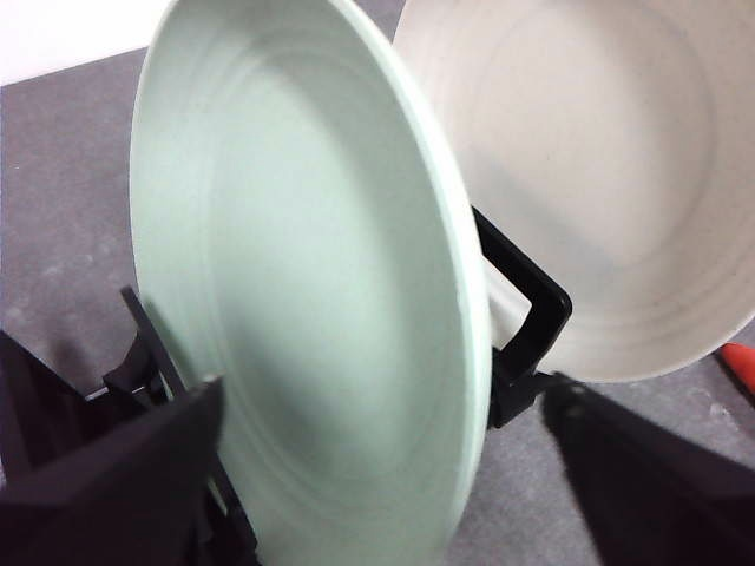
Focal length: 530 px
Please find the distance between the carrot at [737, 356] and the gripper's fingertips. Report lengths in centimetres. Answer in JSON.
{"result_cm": 24.6}

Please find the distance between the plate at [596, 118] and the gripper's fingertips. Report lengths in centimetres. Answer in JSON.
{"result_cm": 15.7}

